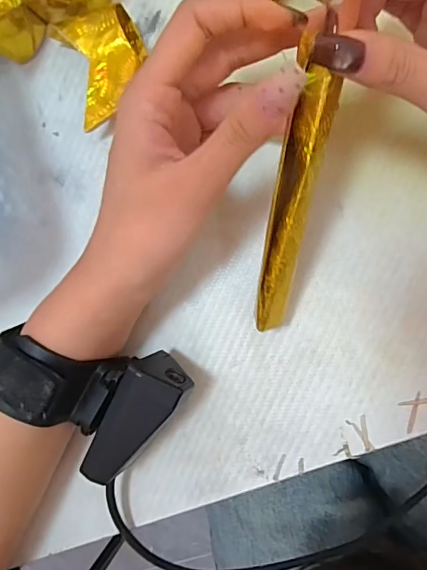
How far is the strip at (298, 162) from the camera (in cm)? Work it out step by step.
Edge pixels: (315, 35), (264, 331)
True size ≈ 13.1 cm
Size in the image = √((315 − 264)² + (331 − 35)²) = 300 px
Focal length ≈ 450 px
Distance from the camera = focal length × true size / size in the image = 450 × 13.1 / 300 = 19.6 cm
